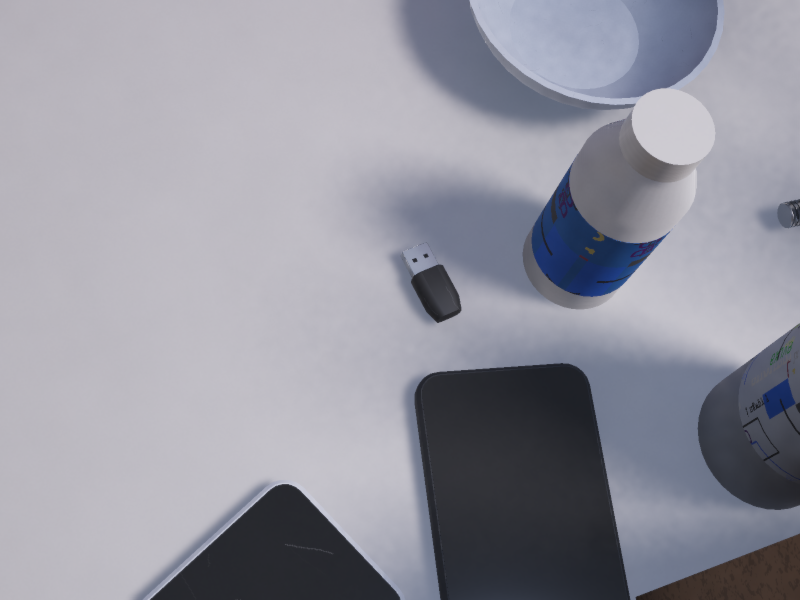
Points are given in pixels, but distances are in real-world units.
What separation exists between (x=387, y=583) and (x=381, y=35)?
0.247m

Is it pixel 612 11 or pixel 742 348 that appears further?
pixel 612 11

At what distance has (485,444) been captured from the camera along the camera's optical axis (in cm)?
46.0

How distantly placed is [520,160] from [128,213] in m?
0.173

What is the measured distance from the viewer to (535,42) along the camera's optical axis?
540 millimetres

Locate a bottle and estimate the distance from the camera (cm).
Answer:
(619,200), 41.7 cm

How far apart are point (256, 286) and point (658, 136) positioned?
175mm

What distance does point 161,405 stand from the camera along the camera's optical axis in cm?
45.3

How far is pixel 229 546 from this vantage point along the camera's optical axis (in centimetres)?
42.9

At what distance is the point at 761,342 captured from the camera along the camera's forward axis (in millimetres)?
506

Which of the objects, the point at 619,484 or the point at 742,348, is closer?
the point at 619,484

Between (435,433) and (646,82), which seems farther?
(646,82)

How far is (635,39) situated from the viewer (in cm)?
55.0

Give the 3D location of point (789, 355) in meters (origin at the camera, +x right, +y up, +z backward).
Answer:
(0.138, -0.020, -0.412)

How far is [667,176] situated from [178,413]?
205 millimetres

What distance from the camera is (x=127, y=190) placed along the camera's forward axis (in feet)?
1.588

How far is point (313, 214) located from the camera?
1.620 feet

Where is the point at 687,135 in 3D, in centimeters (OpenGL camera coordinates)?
(9.8, 5.6, -39.9)
